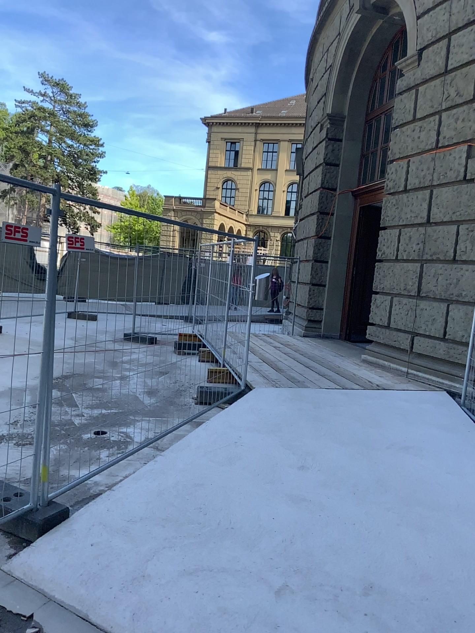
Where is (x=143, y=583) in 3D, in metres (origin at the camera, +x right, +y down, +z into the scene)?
(-0.45, 1.32, 2.54)

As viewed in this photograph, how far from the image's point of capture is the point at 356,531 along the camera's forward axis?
3.09 meters

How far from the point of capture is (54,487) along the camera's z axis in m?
3.50

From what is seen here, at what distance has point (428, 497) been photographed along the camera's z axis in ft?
11.7

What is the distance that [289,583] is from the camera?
8.54 ft

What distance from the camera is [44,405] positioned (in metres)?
3.01

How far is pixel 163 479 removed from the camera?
11.7 ft

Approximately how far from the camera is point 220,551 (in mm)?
2824

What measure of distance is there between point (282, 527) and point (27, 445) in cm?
224

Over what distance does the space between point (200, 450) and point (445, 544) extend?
1871 millimetres

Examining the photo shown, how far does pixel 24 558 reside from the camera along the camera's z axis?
2.64 meters

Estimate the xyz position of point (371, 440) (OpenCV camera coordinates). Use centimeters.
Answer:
(117, 113, 456)

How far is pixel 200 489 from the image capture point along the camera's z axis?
11.4 feet

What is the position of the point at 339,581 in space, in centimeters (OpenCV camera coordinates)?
(51, 136, 264)
